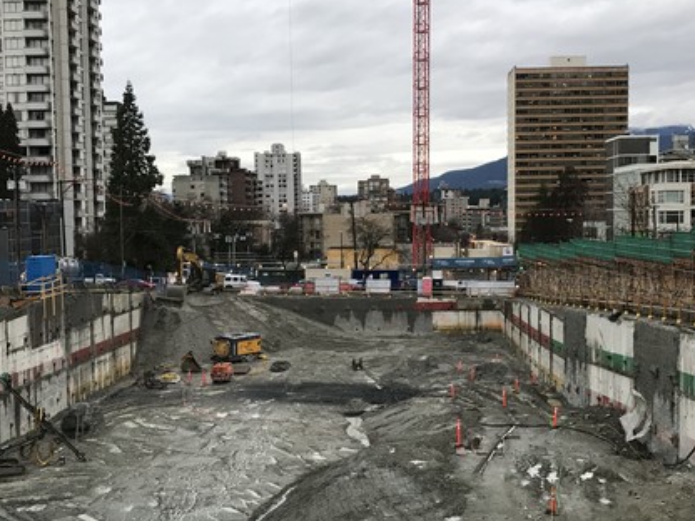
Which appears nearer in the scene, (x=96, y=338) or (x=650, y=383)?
(x=650, y=383)

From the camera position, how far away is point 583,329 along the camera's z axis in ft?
106

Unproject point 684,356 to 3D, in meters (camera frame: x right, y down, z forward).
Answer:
(8.77, 2.51, 21.68)

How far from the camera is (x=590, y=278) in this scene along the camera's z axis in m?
39.8

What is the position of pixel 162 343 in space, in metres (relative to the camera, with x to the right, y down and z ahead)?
(-11.52, 5.20, 53.21)

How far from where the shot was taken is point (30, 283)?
39.7m

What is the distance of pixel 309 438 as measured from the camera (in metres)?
32.7

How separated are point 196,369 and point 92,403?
27.4 ft

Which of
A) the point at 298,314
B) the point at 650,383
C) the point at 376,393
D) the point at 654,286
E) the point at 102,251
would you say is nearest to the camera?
the point at 650,383

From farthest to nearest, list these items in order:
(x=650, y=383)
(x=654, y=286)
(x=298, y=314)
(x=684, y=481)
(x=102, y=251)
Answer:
1. (x=102, y=251)
2. (x=298, y=314)
3. (x=654, y=286)
4. (x=650, y=383)
5. (x=684, y=481)

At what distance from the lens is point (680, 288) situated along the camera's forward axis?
26607mm

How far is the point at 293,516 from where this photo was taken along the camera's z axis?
872 inches

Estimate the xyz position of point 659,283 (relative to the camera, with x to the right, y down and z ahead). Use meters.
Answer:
(10.83, 0.79, 28.99)

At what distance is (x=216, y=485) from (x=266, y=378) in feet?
63.4

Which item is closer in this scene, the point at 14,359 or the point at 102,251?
the point at 14,359

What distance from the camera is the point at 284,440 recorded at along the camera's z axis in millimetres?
32294

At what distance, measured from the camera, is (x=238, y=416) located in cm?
3679

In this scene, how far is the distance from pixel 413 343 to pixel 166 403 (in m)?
23.4

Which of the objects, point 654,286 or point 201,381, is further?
point 201,381

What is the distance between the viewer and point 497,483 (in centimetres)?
2010

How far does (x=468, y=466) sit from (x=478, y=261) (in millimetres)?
56280

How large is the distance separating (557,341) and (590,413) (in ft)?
33.3

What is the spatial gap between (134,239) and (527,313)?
124 feet
